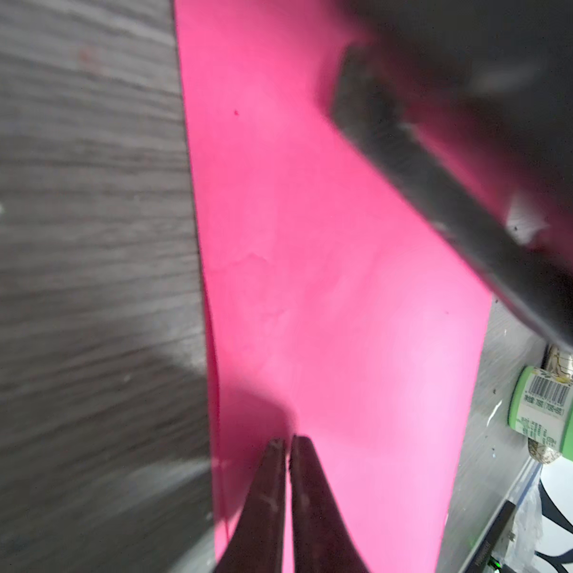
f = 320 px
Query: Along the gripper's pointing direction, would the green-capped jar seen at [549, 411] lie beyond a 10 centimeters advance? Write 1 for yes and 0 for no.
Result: 1
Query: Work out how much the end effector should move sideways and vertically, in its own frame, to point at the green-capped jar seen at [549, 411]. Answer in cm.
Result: Right 24.2 centimeters, down 14.5 centimeters.
